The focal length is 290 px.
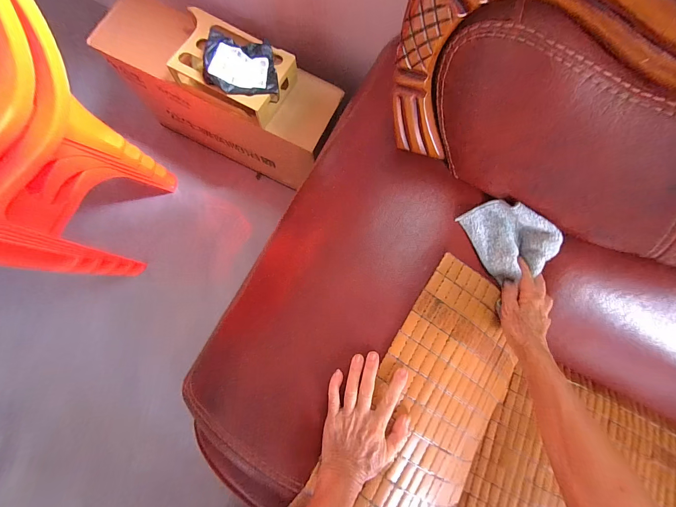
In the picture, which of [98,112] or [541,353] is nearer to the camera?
[541,353]

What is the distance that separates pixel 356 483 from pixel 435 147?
46.2 cm

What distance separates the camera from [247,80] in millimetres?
655

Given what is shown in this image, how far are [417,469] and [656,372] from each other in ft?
1.633

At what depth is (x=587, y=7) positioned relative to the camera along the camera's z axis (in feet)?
0.857

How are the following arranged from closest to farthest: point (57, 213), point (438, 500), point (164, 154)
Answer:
point (438, 500) < point (57, 213) < point (164, 154)

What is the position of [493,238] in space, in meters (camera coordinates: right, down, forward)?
(0.235, -0.023, 0.446)

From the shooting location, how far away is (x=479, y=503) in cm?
53.3

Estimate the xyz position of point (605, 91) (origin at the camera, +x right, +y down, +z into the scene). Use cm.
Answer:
(27.1, -16.4, 29.9)

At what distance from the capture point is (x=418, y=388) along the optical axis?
1.319 feet

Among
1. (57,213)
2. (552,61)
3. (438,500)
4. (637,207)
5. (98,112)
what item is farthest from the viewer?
(98,112)

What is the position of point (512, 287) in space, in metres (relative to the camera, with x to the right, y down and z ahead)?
(0.256, 0.050, 0.434)

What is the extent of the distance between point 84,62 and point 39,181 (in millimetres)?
904

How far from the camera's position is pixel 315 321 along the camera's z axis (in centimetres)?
41.9

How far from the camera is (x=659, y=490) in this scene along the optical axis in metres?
0.560

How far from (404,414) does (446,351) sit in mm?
102

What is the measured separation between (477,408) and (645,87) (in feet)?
1.406

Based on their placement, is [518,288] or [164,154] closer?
[518,288]

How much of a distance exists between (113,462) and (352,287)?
43.09 inches

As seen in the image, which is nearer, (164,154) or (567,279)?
(567,279)

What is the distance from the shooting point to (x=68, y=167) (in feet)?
2.199

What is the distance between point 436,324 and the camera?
16.46 inches

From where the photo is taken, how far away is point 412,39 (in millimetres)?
339
